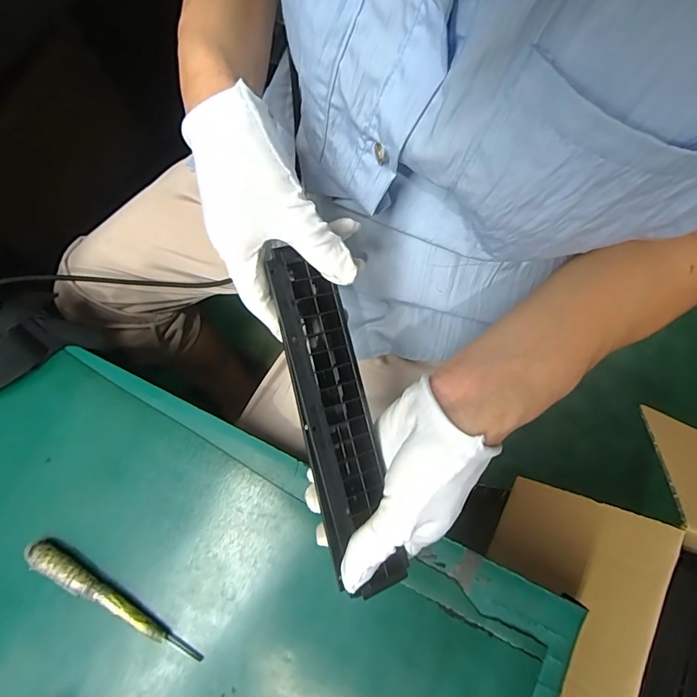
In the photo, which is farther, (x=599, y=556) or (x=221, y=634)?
(x=599, y=556)

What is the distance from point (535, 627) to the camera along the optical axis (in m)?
0.321

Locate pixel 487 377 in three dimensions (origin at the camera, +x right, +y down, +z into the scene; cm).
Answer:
(7.8, 1.6, 23.8)

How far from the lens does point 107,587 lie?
1.072ft

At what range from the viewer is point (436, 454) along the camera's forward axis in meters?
0.223

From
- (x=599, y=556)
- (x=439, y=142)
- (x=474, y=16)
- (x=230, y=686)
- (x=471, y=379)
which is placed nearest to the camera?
(x=474, y=16)

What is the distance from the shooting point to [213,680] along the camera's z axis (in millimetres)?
318

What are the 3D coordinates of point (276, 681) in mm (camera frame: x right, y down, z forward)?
(-54, 249, 319)

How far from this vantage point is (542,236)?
222 millimetres

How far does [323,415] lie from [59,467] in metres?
0.256

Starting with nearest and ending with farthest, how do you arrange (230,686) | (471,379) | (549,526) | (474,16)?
(474,16) → (471,379) → (230,686) → (549,526)

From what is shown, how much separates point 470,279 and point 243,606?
316 millimetres

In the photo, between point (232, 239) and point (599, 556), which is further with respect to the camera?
point (599, 556)

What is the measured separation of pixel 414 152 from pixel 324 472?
190mm

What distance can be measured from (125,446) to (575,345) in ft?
1.156

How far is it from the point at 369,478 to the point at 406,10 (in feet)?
0.791

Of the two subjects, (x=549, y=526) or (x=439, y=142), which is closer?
(x=439, y=142)

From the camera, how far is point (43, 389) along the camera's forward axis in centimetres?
37.1

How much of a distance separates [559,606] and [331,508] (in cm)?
20.7

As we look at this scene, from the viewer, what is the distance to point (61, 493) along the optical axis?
357 millimetres

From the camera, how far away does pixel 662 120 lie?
0.495 ft

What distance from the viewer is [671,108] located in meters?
0.148

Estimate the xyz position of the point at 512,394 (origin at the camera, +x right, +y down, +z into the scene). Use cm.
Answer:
(8.8, 2.5, 22.9)
